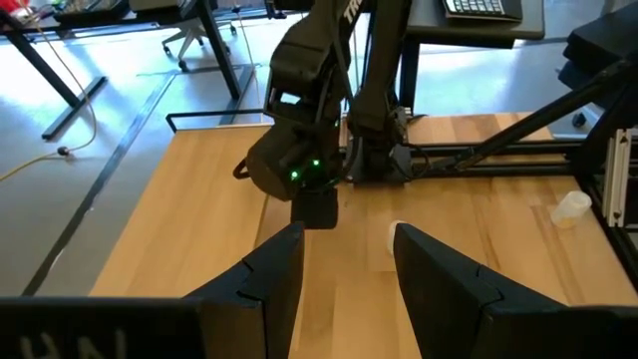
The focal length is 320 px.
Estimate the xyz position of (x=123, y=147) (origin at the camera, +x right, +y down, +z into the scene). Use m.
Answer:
(-1.355, -0.242, 2.183)

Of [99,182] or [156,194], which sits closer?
[156,194]

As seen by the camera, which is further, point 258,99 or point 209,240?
point 258,99

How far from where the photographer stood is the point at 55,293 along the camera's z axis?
4.991 ft

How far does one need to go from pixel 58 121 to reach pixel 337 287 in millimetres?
2847

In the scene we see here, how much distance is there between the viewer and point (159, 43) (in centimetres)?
309.2

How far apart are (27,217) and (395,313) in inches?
90.81

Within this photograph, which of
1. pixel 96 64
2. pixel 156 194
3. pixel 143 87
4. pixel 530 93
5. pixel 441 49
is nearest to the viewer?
pixel 156 194

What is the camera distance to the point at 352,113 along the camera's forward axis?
50.3cm

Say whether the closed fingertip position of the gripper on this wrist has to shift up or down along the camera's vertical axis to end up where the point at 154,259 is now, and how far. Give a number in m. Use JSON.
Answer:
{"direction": "down", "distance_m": 0.080}

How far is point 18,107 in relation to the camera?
2.668 m

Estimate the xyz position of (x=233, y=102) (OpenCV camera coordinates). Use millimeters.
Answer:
(-636, -581, 2329)

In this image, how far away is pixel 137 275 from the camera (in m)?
0.400

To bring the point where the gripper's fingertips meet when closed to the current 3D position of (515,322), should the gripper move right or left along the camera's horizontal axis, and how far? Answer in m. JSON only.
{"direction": "right", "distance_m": 0.019}

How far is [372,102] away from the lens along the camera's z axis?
488 millimetres

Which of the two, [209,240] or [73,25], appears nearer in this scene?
[209,240]

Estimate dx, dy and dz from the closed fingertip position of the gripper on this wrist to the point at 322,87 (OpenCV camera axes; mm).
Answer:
(-9, -118, 225)

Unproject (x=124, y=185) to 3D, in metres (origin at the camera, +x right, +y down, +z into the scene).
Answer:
(-1.196, 0.021, 1.937)

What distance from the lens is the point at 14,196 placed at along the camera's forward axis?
1995 millimetres

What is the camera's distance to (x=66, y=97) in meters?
2.474

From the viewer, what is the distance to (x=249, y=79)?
96.95 inches

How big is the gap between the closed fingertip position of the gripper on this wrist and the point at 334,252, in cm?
44.7

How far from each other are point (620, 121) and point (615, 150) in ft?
0.152

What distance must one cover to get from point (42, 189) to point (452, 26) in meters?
2.446

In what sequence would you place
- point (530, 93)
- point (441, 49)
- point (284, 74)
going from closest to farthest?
point (284, 74)
point (530, 93)
point (441, 49)

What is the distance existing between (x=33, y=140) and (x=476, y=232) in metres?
3.040

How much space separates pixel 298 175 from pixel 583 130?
183.4 cm
